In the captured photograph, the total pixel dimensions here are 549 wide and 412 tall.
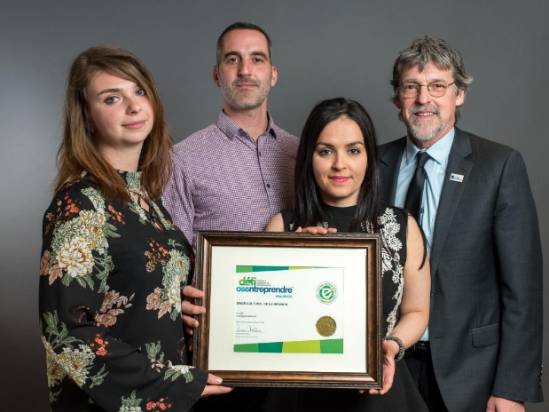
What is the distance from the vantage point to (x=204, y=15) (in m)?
4.93

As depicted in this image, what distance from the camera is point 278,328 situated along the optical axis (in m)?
2.48

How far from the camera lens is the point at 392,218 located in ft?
9.53

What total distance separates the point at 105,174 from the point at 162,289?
0.43m

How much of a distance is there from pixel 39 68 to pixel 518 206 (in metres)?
3.47

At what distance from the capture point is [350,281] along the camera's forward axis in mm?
2500

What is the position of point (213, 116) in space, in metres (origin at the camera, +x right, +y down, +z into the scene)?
(-0.43, -0.63, 4.97)

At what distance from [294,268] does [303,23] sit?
110 inches

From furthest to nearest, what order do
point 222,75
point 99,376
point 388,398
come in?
point 222,75
point 388,398
point 99,376

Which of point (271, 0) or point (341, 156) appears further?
point (271, 0)

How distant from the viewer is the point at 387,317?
280cm

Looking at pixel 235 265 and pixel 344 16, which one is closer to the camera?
pixel 235 265

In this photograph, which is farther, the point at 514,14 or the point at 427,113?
the point at 514,14

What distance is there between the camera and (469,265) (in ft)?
10.6

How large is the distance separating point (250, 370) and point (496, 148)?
1.63 metres

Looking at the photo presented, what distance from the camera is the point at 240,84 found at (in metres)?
3.73

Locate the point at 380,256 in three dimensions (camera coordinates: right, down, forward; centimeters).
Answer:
(38, 18, 249)

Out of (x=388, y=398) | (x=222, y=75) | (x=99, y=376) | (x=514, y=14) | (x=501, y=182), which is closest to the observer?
(x=99, y=376)

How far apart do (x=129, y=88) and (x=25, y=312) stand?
10.4 feet

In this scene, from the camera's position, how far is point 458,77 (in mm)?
3516

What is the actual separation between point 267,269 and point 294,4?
2874 millimetres

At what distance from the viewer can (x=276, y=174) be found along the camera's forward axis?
3.68m

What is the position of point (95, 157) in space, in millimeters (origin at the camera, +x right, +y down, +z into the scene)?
(-617, -167, 2433)
